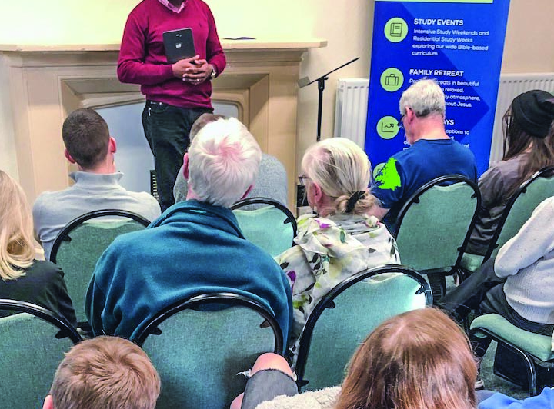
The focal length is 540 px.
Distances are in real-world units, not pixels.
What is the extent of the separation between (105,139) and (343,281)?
106 centimetres

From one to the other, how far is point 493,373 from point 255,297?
1.54 metres

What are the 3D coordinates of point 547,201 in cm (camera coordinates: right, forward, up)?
(88, 183, 1)

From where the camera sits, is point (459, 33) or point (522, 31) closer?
point (459, 33)

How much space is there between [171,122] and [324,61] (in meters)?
1.43

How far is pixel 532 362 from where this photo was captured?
184 centimetres

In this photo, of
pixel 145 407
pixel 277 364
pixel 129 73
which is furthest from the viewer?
pixel 129 73

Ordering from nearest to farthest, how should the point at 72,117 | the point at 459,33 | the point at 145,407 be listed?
1. the point at 145,407
2. the point at 72,117
3. the point at 459,33

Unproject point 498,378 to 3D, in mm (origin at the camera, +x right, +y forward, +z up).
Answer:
(917, 2319, -722)

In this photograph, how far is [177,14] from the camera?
124 inches

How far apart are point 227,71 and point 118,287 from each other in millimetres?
2569

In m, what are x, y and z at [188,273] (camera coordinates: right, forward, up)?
(-0.21, 1.25, -0.16)

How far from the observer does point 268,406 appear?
1.00 m

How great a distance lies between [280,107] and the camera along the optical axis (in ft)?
12.4

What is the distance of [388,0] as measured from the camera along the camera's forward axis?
3.74 meters

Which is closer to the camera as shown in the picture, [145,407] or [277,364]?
[145,407]

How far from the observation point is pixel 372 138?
13.1ft

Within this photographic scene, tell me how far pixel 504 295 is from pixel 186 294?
1353mm

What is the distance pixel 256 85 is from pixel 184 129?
2.60 feet

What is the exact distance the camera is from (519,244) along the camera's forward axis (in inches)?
73.8

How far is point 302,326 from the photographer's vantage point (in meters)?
1.59

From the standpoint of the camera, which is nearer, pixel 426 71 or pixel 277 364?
pixel 277 364

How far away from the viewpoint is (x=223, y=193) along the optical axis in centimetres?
131
